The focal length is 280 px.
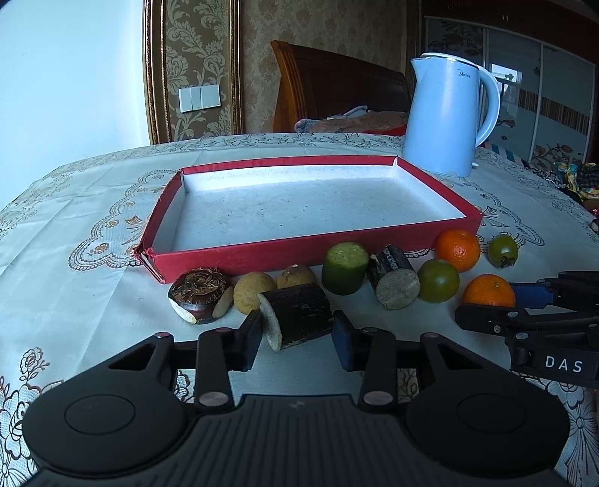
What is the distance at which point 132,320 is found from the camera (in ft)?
0.563

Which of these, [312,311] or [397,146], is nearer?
[312,311]

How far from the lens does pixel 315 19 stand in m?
1.188

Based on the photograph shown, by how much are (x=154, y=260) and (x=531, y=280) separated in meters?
0.341

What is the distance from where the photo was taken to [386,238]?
22.7 centimetres

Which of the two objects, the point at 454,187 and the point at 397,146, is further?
the point at 397,146

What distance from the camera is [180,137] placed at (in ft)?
2.950

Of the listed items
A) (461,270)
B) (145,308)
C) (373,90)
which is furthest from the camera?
(373,90)

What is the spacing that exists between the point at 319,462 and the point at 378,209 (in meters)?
0.300

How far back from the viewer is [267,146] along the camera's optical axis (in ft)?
1.813

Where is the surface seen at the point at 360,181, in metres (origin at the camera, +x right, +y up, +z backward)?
(0.090, 0.095, -0.381)

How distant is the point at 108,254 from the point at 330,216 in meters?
0.236

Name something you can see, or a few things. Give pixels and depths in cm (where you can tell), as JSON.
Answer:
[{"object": "patterned tablecloth", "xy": [75, 224], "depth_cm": 28.5}, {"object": "red tray", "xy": [258, 257], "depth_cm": 20.6}, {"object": "wooden headboard", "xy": [337, 82], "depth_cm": 139.2}, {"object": "green cucumber chunk", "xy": [344, 268], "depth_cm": 19.1}, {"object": "water chestnut", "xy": [198, 295]}, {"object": "pale blue kettle", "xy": [445, 112], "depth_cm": 41.2}]

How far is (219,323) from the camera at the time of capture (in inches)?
6.93

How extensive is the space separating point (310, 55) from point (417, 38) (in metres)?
2.146

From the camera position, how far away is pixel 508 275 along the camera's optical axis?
8.53 inches

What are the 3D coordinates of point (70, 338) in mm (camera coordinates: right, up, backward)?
(-167, -66, -149)

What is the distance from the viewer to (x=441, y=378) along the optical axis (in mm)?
63
